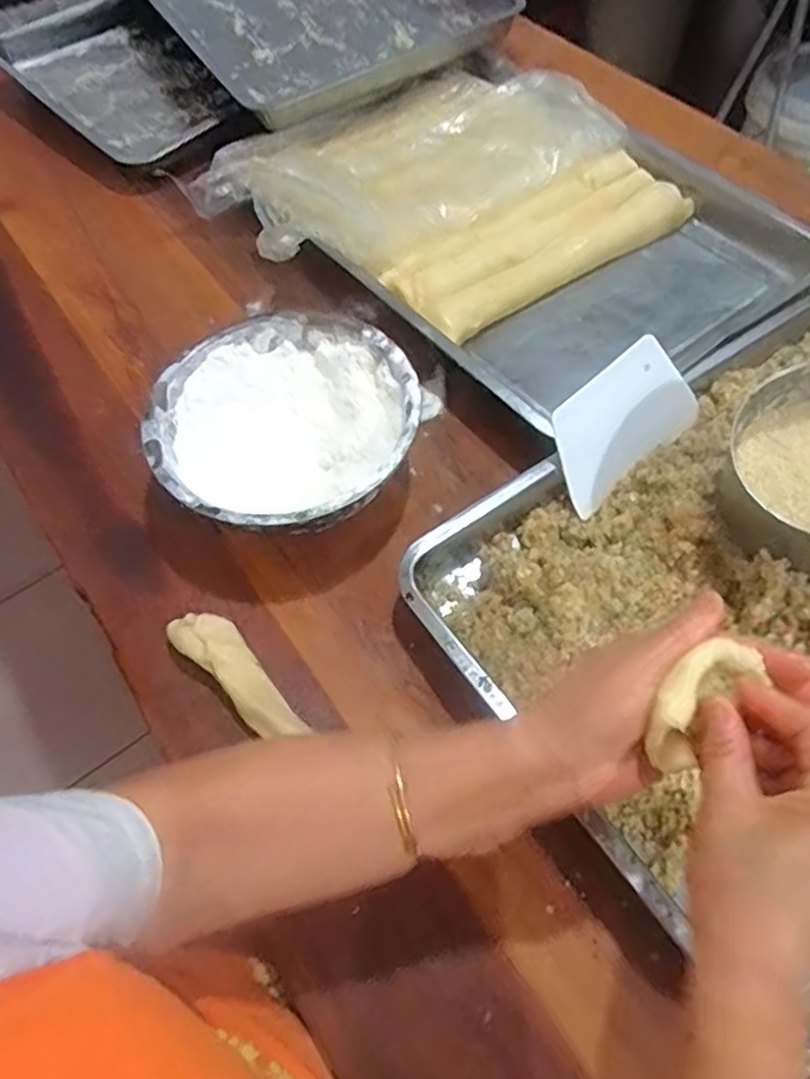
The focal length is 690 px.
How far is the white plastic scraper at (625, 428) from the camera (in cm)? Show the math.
Opposite edges: (562, 473), (677, 369)
True size ≈ 12.9 cm
Apparent size = sqrt((677 - 562)^2 + (473 - 369)^2) = 155 px
Distance = focal length * true size / apparent size = 690 * 12.9 / 155 = 57.4 cm
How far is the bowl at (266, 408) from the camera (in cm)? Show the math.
Opposite edges: (142, 420), (422, 420)
True size ≈ 24.4 cm
Apparent size = 422 - 142 = 280 px
Distance = focal length * true size / apparent size = 690 * 24.4 / 280 = 60.1 cm
